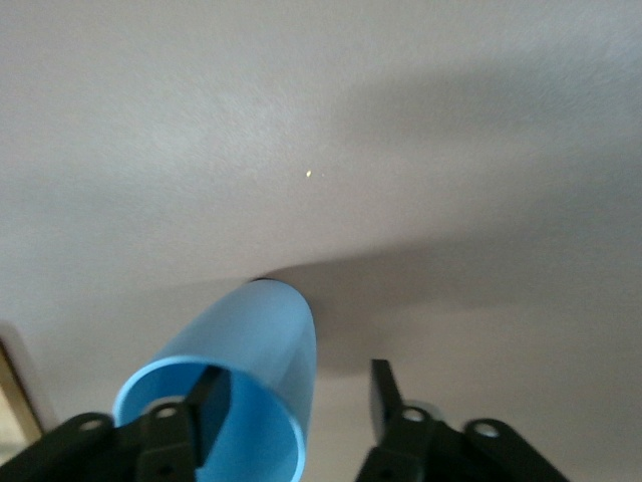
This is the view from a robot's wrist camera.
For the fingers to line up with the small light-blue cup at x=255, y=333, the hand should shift 2 centimeters to the left.
